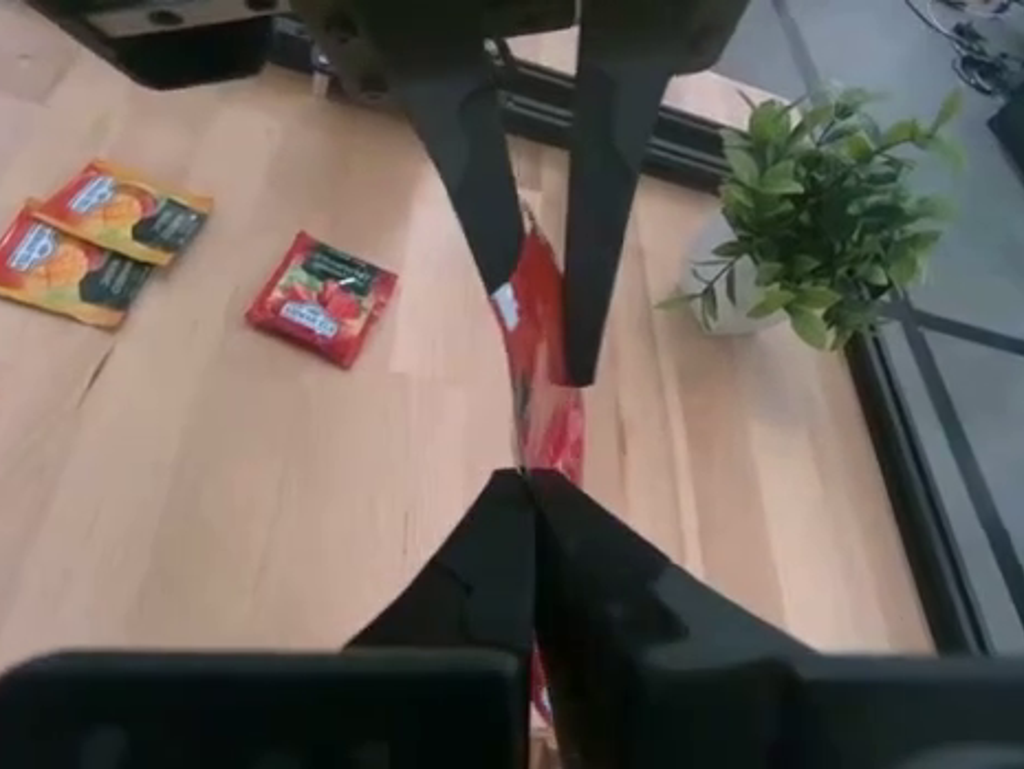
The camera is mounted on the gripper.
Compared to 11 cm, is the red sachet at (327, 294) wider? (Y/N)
N
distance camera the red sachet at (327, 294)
41.7 cm from the camera.
